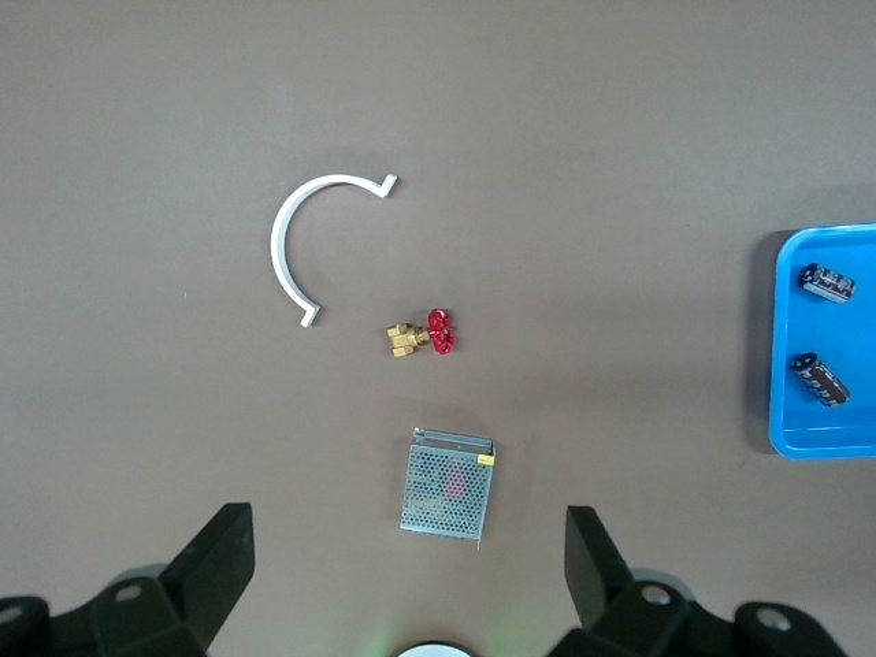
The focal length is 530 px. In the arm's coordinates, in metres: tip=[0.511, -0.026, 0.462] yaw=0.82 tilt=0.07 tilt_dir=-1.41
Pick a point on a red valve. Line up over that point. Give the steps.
Red valve: pixel (442, 329)
Spot straight below the gripper: (451, 330)
Offset right in the picture ≈ -0.010 m
Offset up in the picture ≈ 0.005 m
Picture right, in the arm's axes = (cos(yaw), sin(yaw)) = (cos(0.82), sin(0.82)) = (0.682, 0.731)
Picture up, in the arm's axes = (-sin(yaw), cos(yaw)) = (-0.731, 0.682)
Move = offset right × picture right + offset up × picture up = -0.010 × (0.682, 0.731) + 0.005 × (-0.731, 0.682) = (-0.010, -0.004) m
Goal = tip + move = (0.511, -0.026) + (-0.010, -0.004) = (0.501, -0.030) m
Length of the move = √((-0.010)² + (-0.004)²) = 0.011 m
Lined up before moving (within 0.02 m)? 0.011 < 0.02, so yes
